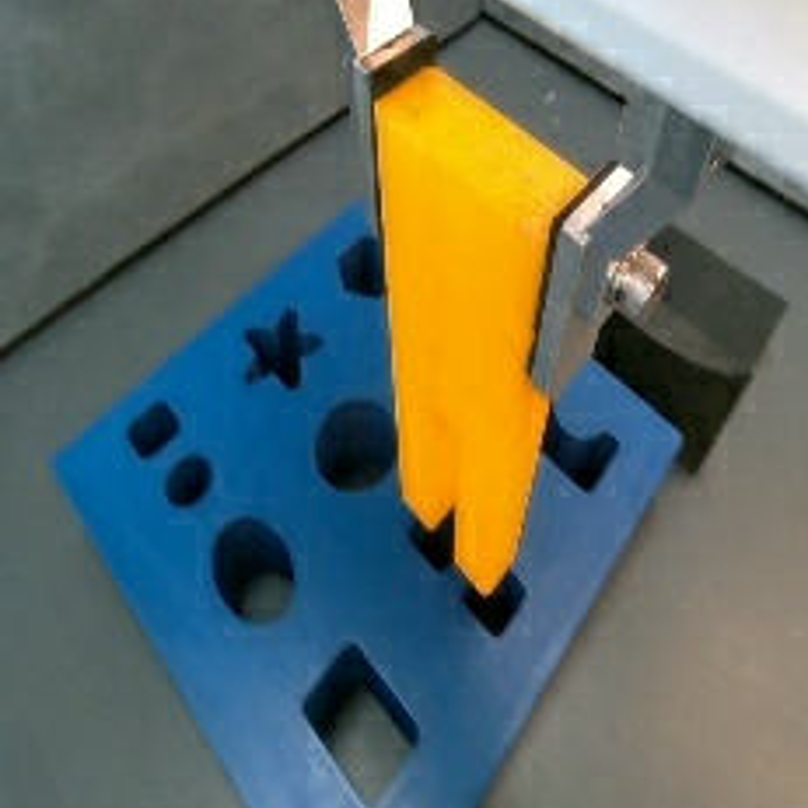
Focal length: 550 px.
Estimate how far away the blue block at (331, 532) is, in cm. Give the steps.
True size ≈ 22.9 cm
Edge pixels: (126, 400), (549, 673)
Size in pixels = √((549 − 126)² + (673 − 400)²) = 503 px
Distance from the camera = focal length × true size / size in pixels = 550 × 22.9 / 503 = 25.0 cm
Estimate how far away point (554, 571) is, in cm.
24.5
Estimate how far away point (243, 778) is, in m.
0.20
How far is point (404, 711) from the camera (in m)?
0.22
